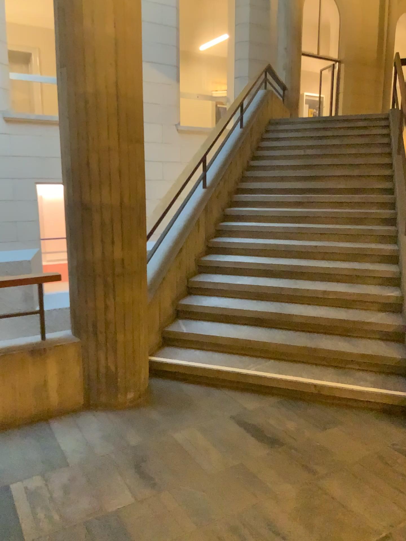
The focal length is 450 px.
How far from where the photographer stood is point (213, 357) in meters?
3.66

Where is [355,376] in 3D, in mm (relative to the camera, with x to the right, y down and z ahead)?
(1115, 813, 3295)

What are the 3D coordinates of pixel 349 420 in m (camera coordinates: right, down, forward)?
(0.95, 1.02, 2.94)

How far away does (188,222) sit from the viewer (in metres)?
4.52

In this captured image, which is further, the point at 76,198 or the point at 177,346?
the point at 177,346

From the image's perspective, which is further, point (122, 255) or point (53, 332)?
point (53, 332)

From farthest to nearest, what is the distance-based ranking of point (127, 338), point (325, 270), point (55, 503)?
point (325, 270), point (127, 338), point (55, 503)

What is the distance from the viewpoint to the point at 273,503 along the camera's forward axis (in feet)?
7.15

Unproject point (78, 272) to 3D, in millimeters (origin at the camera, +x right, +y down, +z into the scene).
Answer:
(-823, 54, 3004)

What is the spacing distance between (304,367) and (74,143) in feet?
7.51

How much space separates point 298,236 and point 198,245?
1.06 metres

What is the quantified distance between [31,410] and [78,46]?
2289 millimetres

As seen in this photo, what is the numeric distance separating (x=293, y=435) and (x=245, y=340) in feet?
3.61

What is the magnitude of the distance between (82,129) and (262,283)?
7.36 feet

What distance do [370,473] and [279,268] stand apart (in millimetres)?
2306

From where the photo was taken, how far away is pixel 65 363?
9.99ft

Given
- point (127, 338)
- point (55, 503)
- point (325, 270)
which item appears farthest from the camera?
point (325, 270)

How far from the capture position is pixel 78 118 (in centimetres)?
279

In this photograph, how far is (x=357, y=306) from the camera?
12.8ft

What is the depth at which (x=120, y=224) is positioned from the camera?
2924mm

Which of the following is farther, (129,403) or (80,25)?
(129,403)

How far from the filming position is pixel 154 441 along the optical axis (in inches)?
106

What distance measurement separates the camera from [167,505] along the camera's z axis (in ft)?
7.09
